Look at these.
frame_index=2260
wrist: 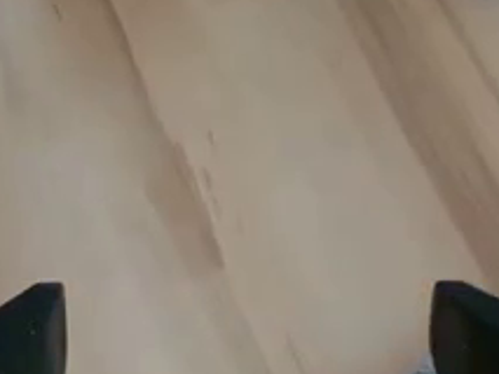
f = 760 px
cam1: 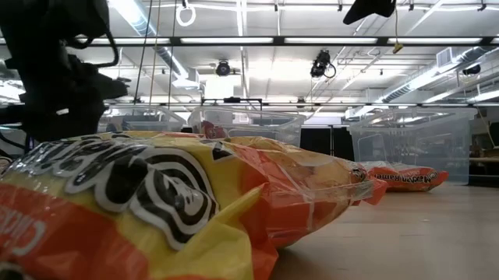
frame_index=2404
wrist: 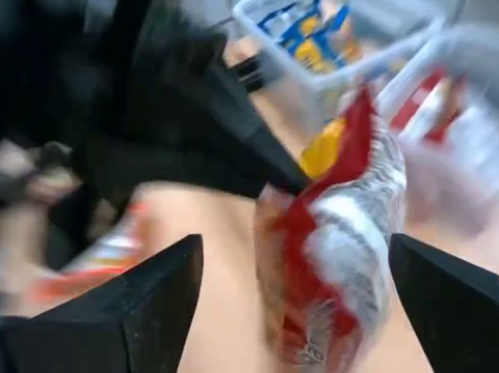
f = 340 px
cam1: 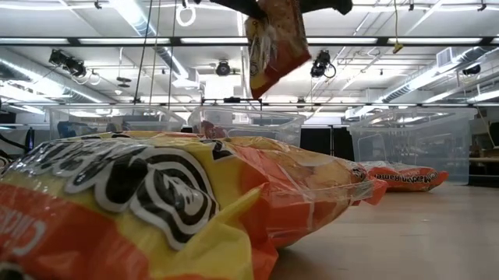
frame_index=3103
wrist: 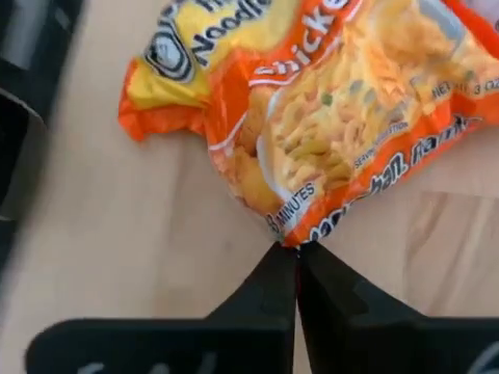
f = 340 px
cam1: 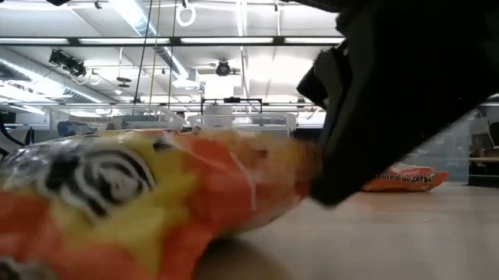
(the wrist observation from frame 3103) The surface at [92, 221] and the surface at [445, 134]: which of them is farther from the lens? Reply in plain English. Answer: Of the pair the surface at [92, 221] and the surface at [445, 134], the one farther out is the surface at [92, 221].
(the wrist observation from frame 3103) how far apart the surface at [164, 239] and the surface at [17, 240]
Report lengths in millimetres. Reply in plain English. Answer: The surface at [164, 239] and the surface at [17, 240] are 56 millimetres apart.
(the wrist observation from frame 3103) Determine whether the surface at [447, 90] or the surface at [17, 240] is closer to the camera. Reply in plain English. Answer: From the camera's viewpoint, the closer of the surface at [447, 90] and the surface at [17, 240] is the surface at [447, 90].
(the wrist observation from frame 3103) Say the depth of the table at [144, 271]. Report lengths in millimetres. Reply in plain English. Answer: The table at [144, 271] appears at a camera distance of 126 millimetres.
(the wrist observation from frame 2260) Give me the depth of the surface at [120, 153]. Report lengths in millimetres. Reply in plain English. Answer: Seen from the camera, the surface at [120, 153] lies at a depth of 409 millimetres.
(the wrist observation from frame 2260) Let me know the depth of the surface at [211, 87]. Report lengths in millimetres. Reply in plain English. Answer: The surface at [211, 87] has a depth from the camera of 416 millimetres.
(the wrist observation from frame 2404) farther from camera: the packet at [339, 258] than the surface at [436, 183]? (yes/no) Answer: No
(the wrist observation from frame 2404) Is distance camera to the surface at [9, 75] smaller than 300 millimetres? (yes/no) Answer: Yes
